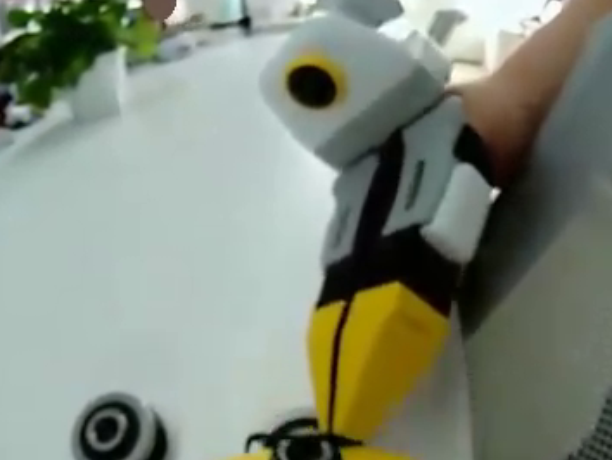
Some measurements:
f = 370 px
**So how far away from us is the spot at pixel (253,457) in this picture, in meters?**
Approximately 0.095 m.

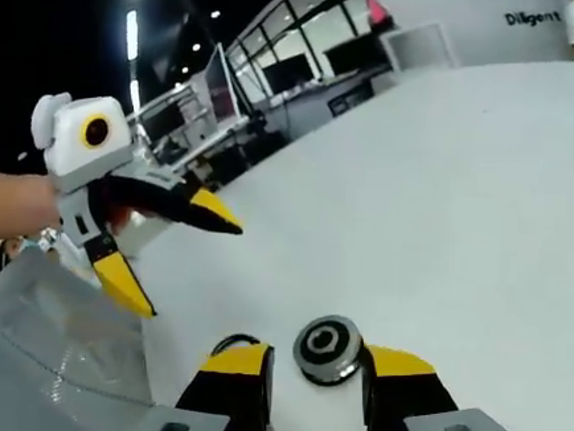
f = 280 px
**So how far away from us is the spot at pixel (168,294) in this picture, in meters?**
Approximately 0.336 m.

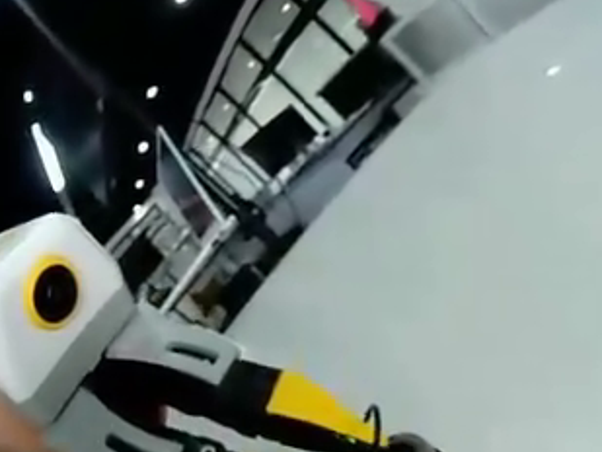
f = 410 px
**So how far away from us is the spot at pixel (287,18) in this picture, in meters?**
Approximately 3.274 m.

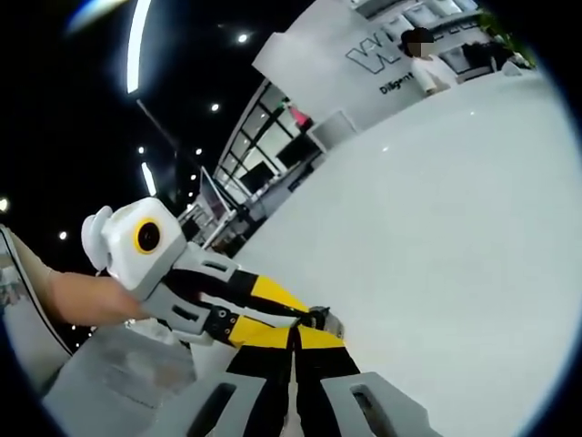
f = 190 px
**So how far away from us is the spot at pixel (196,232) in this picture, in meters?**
Approximately 3.314 m.

